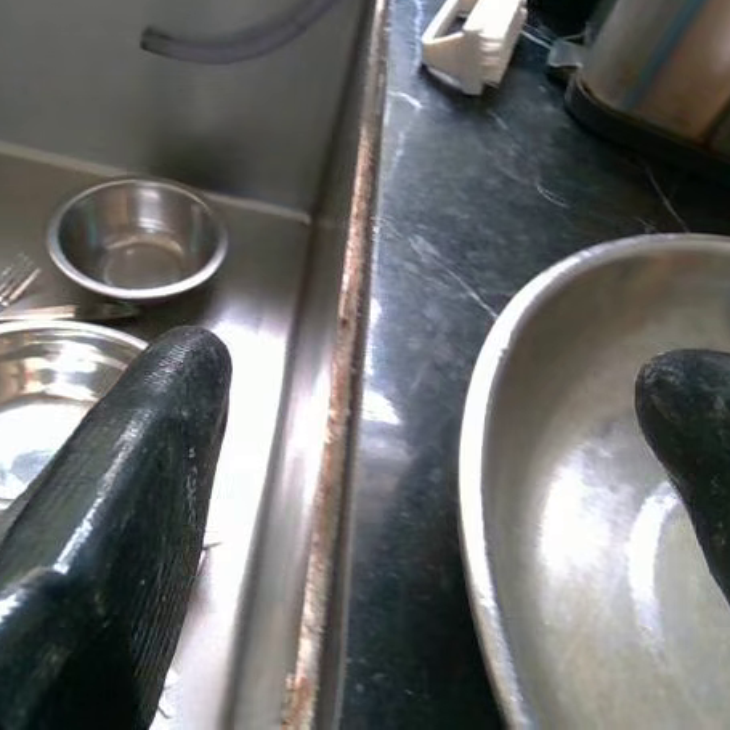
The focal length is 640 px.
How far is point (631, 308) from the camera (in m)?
0.16
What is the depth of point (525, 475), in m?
0.13
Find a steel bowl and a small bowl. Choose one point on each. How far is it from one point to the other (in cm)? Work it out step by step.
Steel bowl: at (610, 629), depth ≈ 13.0 cm
Small bowl: at (135, 239), depth ≈ 46.3 cm
Gap across the image ≈ 24.0 cm
Depth gap = 46.3 - 13.0 = 33.3 cm
Total distance = √(gap across the image² + depth gap²) = √(24.0² + 33.3²) = 41.0 cm
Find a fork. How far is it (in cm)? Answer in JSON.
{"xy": [18, 276], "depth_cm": 43.4}
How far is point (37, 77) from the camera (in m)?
0.46
